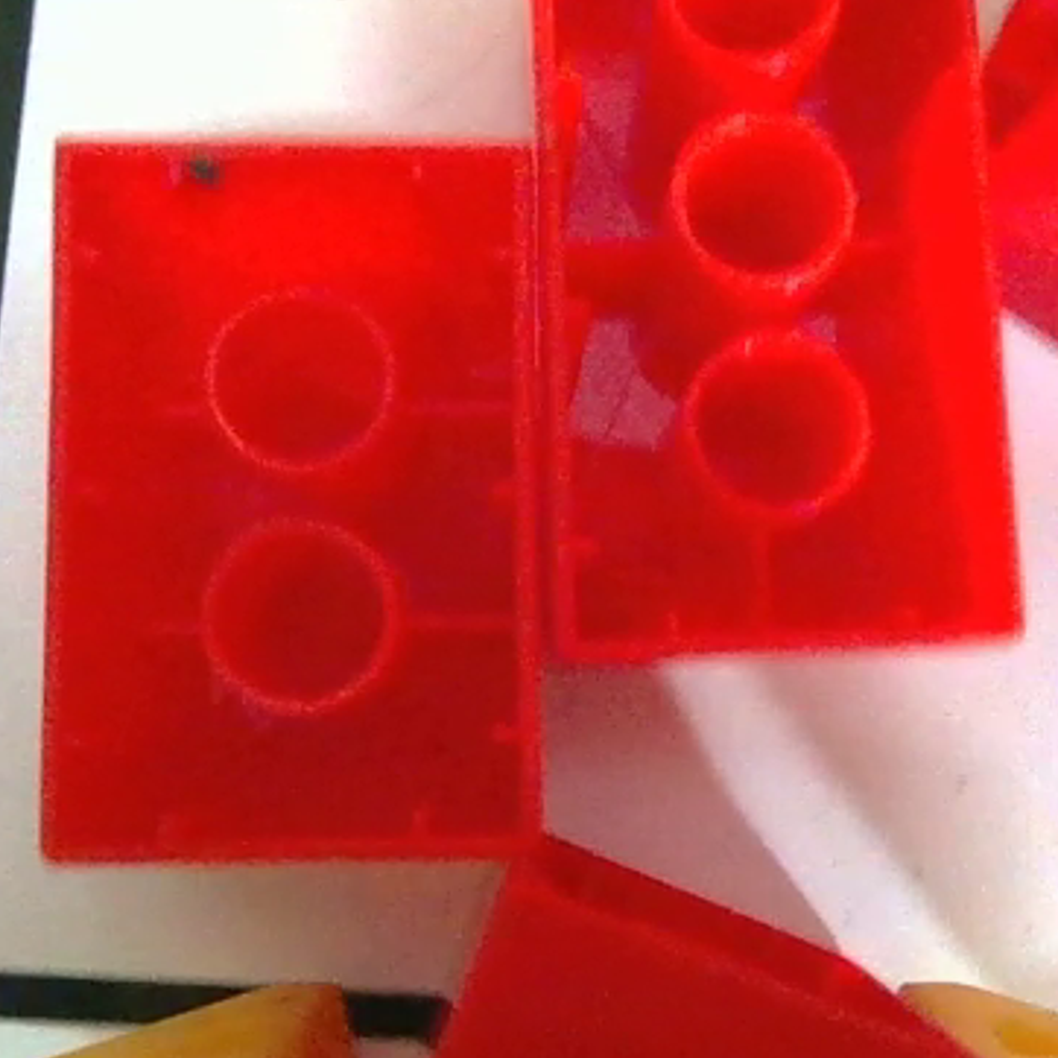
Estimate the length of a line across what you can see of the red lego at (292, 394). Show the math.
True span ≈ 4.8 cm
Endpoints: (292, 144), (292, 857)
Span in pixels = 857 - 144 = 713 px
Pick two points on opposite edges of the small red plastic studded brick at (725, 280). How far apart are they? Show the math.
True span ≈ 2.9 cm
Endpoints: (544, 286), (988, 272)
Span in pixels = √((988 - 544)² + (286 - 272)²) = 444 px
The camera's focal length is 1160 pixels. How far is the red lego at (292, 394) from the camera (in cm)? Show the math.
Depth = focal length × true span / span in pixels = 1160 × 4.8 / 713 = 7.8 cm
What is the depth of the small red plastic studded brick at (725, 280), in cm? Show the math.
Depth = focal length × true span / span in pixels = 1160 × 2.9 / 444 = 7.6 cm
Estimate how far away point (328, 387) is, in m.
0.082
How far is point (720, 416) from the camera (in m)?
0.080
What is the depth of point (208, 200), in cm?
7.9
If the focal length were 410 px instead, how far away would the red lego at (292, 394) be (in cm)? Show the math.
Depth = focal length × true span / span in pixels = 410 × 4.8 / 713 = 2.8 cm
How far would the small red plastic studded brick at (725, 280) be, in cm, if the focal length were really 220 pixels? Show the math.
Depth = focal length × true span / span in pixels = 220 × 2.9 / 444 = 1.4 cm
